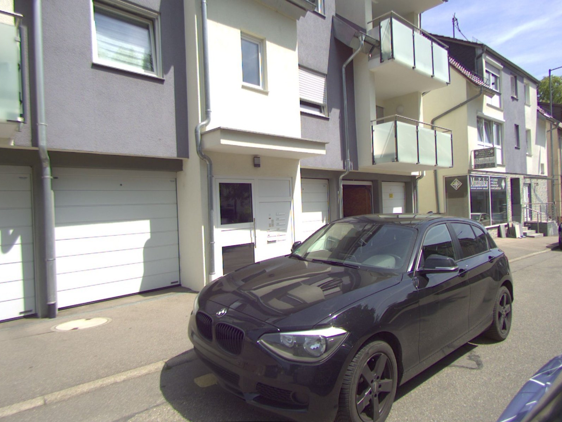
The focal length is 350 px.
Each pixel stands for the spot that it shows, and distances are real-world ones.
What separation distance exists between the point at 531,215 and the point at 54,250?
76.8ft

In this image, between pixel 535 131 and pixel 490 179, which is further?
pixel 535 131

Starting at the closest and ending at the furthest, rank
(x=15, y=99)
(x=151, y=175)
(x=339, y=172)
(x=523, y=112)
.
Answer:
(x=15, y=99) → (x=151, y=175) → (x=339, y=172) → (x=523, y=112)

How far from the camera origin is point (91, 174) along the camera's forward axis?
5.86m

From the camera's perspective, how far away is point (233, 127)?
271 inches

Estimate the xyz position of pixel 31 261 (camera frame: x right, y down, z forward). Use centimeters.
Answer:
(-388, 76, 521)

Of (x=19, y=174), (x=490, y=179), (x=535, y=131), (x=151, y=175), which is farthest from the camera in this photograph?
(x=535, y=131)

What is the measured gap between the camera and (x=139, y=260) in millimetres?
6464

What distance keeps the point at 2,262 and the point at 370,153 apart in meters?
9.07

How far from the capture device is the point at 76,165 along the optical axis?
550 cm

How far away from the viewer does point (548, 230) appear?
62.9 ft

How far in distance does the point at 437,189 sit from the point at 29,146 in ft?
51.0

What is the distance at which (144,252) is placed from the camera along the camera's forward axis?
6.51 m

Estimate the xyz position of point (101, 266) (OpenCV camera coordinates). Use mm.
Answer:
(-3149, 936, 5952)

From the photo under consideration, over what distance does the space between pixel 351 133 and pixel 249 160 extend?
4479 mm

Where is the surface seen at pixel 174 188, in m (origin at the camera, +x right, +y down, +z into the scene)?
(-2.18, -0.45, 6.99)

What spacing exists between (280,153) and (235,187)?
262 centimetres

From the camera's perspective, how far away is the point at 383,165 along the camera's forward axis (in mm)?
10920

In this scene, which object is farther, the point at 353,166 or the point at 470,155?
the point at 470,155

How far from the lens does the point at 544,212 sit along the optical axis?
71.9 feet

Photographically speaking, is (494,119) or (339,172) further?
(494,119)

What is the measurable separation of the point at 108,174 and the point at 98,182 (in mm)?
220

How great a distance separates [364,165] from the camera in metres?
10.7
